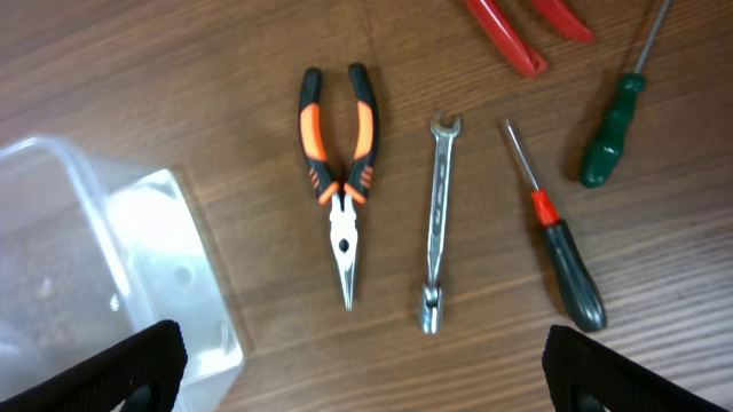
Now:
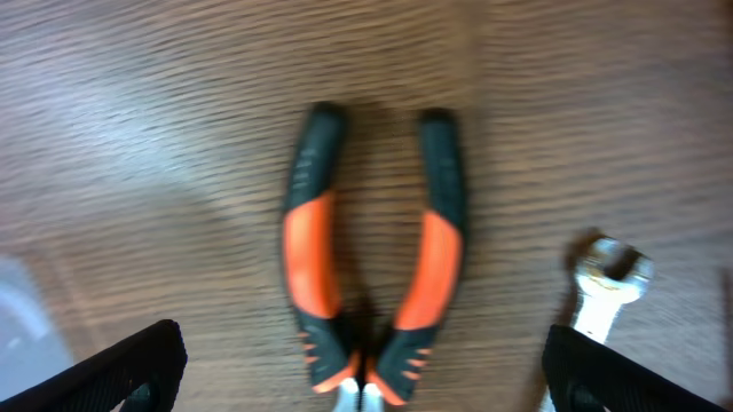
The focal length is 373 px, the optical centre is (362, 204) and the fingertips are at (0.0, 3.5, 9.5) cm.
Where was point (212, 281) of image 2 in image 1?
[267, 167]
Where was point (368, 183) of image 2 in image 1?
[334, 105]
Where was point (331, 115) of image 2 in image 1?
[313, 70]
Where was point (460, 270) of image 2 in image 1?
[376, 126]
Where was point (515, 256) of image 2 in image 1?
[405, 128]
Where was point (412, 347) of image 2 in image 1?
[362, 167]
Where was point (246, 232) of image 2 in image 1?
[283, 138]
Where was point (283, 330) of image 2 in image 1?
[304, 186]
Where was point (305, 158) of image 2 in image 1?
[305, 89]
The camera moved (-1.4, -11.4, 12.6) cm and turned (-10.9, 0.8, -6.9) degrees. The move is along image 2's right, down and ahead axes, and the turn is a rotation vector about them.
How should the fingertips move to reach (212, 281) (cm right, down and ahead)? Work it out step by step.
Match in image 1: (267, 167)
Lens distortion: small
Without the rotation = (267, 167) rotated by (10.9, -0.8, 6.9) degrees = (267, 81)
Parallax in y = 81 - 281 = -200 px
Pixels from centre = 81 - 204 = -123 px
Depth = (focal length * move down - pixels from centre * move ahead) / parallax = (373 * (-11.4) - (-123) * 12.6) / (-200) = (-4252.2 - (-1549.8)) / (-200) = -2702.4 / (-200) = 13.5 cm
Right of the camera = (x - centre x) * depth / focal length = (212 - 362) * 13.5 / 373 = -5.4 cm
Down from the camera = (y - centre y) * depth / focal length = (281 - 204) * 13.5 / 373 = 2.8 cm
From the fingertips = (right, down, depth) - fingertips = (-5.4, 2.8, 13.5) - (0.0, 3.5, 9.5) = (-5.4, -0.7, 4.0) cm
Is that point where the fingertips would close? no
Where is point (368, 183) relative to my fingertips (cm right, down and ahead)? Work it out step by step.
Match in image 1: (334, 105)
Lens distortion: small
Without the rotation = (334, 105) rotated by (10.9, -0.8, 6.9) degrees = (344, 21)
Parallax in y = 21 - 183 = -162 px
Pixels from centre = 21 - 204 = -183 px
Depth = (focal length * move down - pixels from centre * move ahead) / parallax = (373 * (-11.4) - (-183) * 12.6) / (-162) = (-4252.2 - (-2305.8)) / (-162) = -1946.4 / (-162) = 12.0 cm
Right of the camera = (x - centre x) * depth / focal length = (368 - 362) * 12.0 / 373 = 0.2 cm
Down from the camera = (y - centre y) * depth / focal length = (183 - 204) * 12.0 / 373 = -0.7 cm
From the fingertips = (right, down, depth) - fingertips = (0.2, -0.7, 12.0) - (0.0, 3.5, 9.5) = (0.2, -4.2, 2.5) cm
Is that point where the fingertips would close? no
